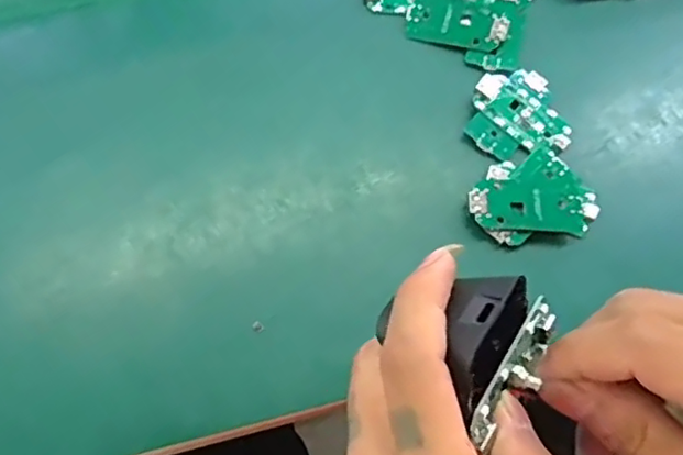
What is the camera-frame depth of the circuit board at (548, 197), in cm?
37.0
